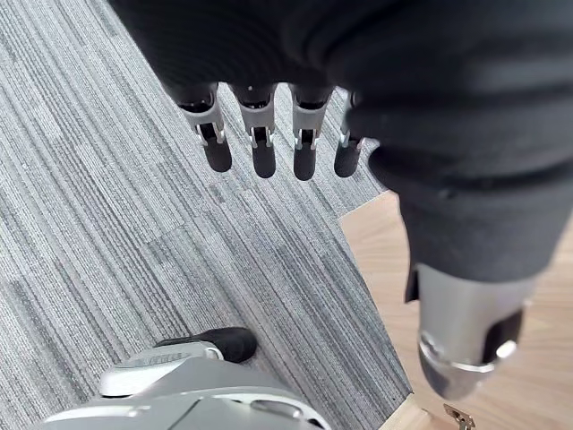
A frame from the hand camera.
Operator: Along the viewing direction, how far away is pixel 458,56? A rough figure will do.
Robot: 4 cm
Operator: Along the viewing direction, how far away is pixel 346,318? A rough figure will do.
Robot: 61 cm
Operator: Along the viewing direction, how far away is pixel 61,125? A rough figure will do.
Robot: 54 cm
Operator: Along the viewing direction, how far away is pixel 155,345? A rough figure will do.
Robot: 49 cm
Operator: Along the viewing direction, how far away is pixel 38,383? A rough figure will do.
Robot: 43 cm
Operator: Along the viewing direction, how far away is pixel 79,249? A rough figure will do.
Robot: 50 cm
